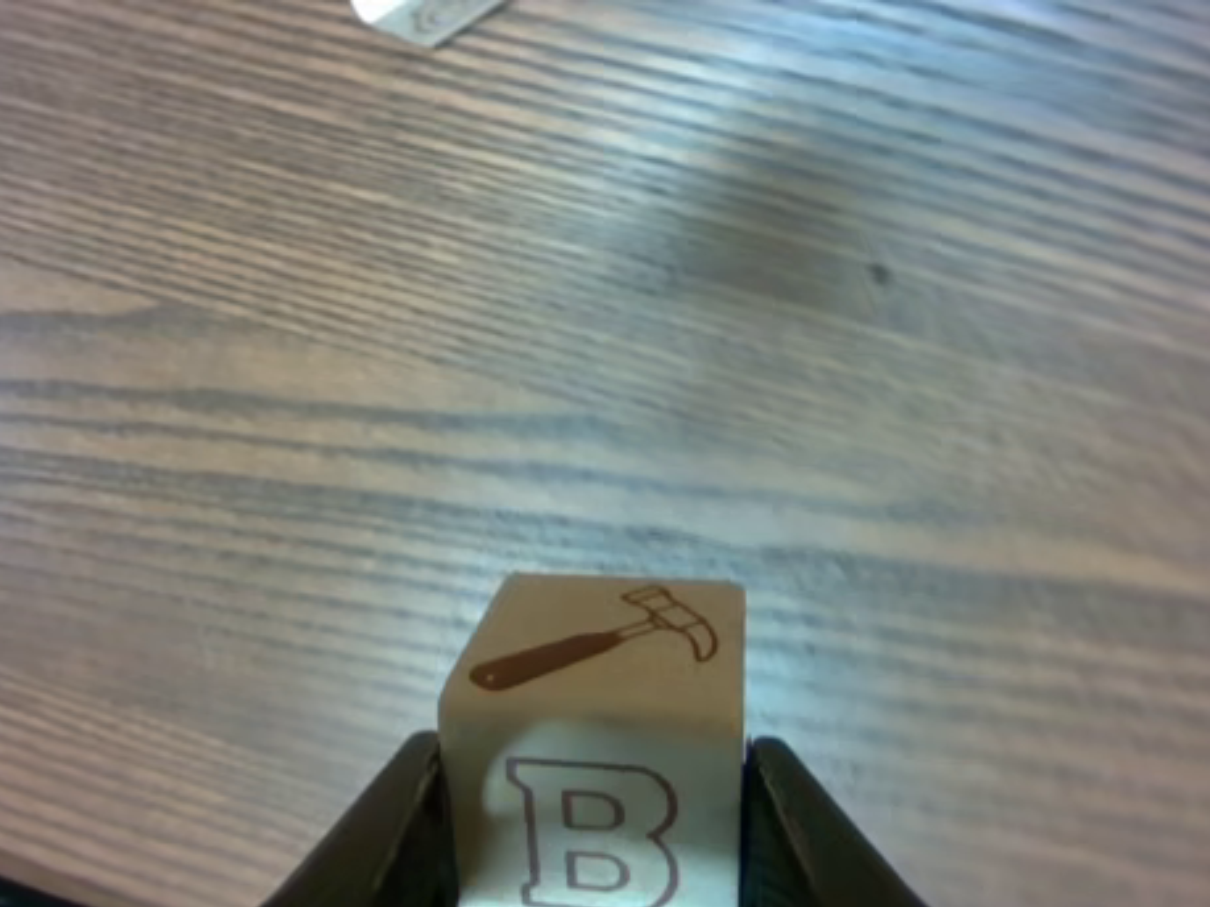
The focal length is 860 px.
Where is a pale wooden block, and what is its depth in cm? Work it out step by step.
Position in the image: (594, 686)
Endpoints: (445, 755), (742, 764)
Size in pixels = sqrt((742 - 445)^2 + (764 - 755)^2) = 297 px
Physical size ≈ 3.0 cm
Depth = focal length * physical size / size in pixels = 860 * 3.0 / 297 = 8.7 cm
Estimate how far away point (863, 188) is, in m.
0.163
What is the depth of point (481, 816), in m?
0.088
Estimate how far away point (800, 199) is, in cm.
16.6
